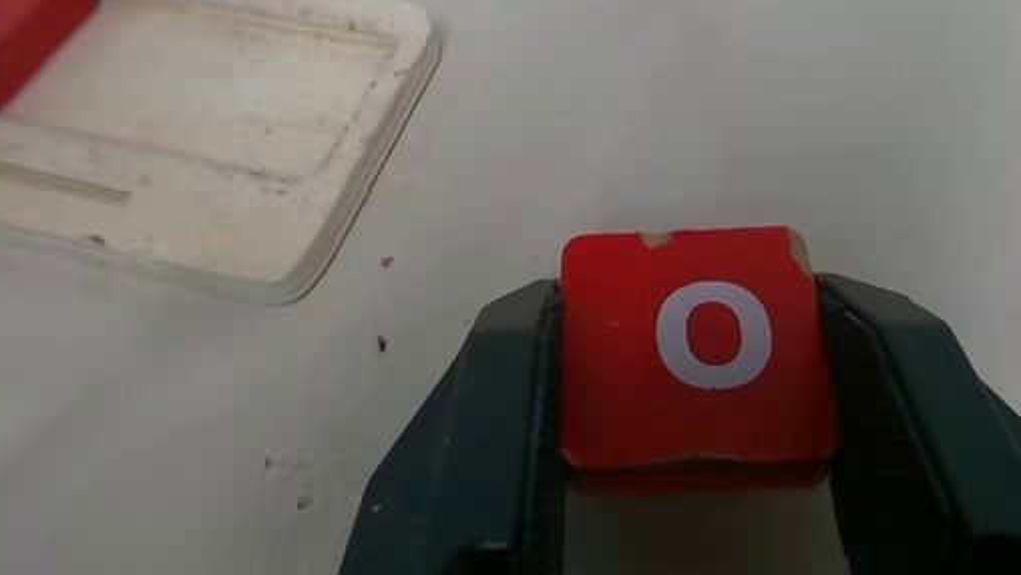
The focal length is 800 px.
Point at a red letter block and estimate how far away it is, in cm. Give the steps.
Position in the image: (696, 385)
Opposite edges: (691, 231), (701, 486)
Size in the image = √((701 − 691)² + (486 − 231)²) = 255 px
Physical size ≈ 2.9 cm
Distance = focal length × physical size / size in the image = 800 × 2.9 / 255 = 9.1 cm
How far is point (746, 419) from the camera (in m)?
0.08
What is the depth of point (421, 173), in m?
0.12
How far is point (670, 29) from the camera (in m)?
0.14
